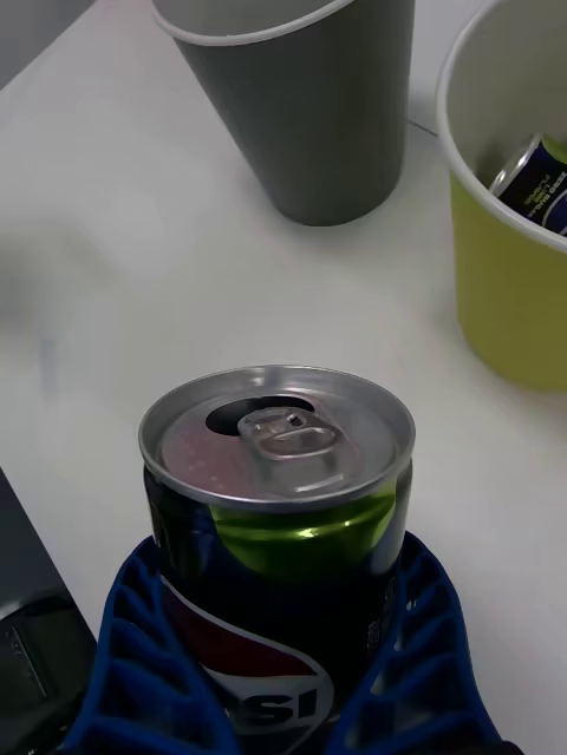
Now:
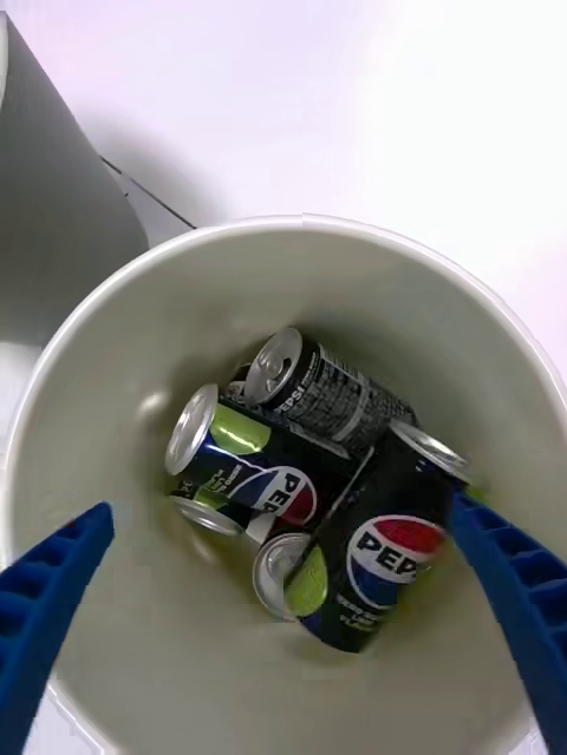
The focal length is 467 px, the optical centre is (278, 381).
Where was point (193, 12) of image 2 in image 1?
out of view
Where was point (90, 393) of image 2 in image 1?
[471, 87]
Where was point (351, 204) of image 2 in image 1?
out of view
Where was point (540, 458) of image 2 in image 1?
out of view
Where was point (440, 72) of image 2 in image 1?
out of view
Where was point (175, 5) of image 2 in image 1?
out of view
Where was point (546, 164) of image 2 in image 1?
out of view
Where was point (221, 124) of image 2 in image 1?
hidden
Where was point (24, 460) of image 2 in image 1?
[453, 80]
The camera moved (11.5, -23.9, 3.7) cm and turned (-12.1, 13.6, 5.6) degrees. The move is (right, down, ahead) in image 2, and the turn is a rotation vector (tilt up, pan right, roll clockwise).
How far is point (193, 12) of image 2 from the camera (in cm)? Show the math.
Match in image 1: out of view, so can't triangulate
Depth by eye ≈ 43.9 cm
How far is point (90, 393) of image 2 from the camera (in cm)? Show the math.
Match in image 1: (471, 87)
Lens distortion: too large to triangulate
Depth by eye ≈ 20.5 cm
